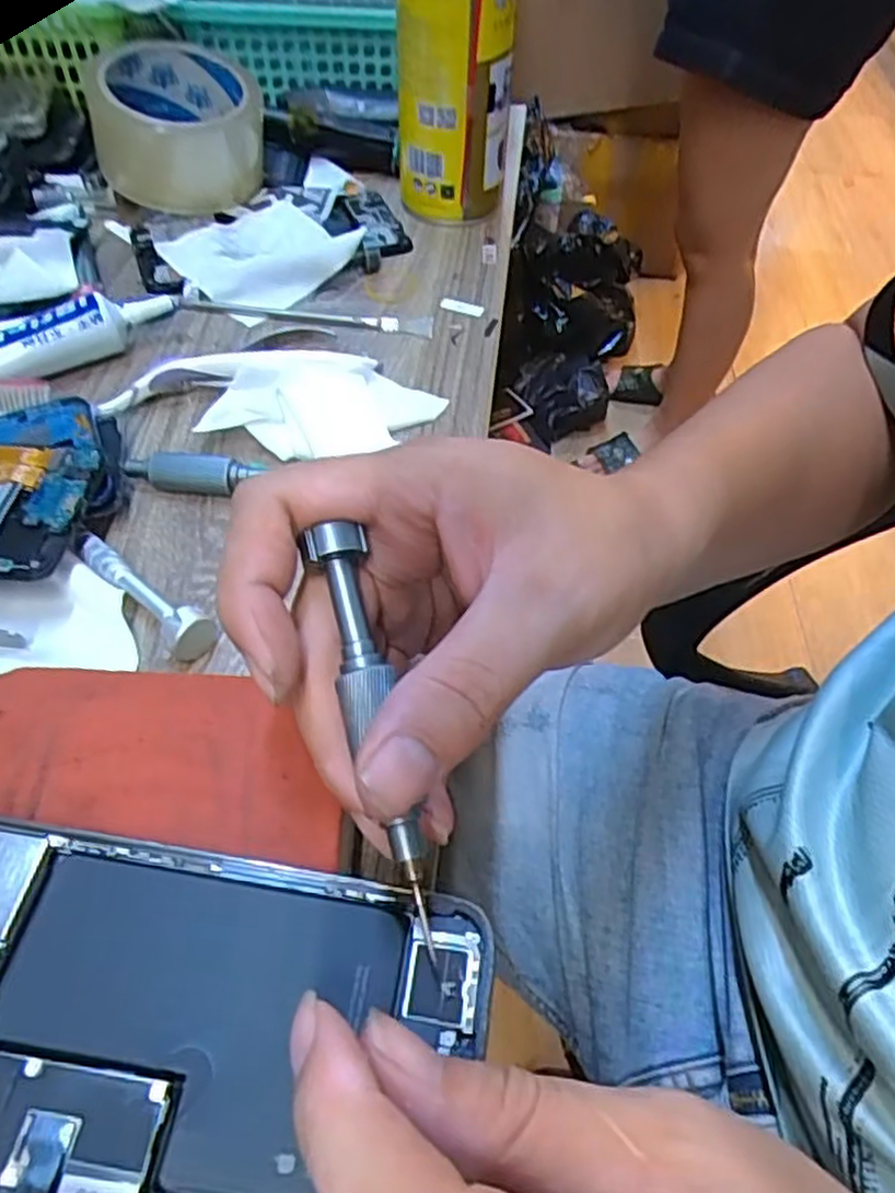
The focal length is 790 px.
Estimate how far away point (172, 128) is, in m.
0.461
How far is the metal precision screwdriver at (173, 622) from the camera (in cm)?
30.0
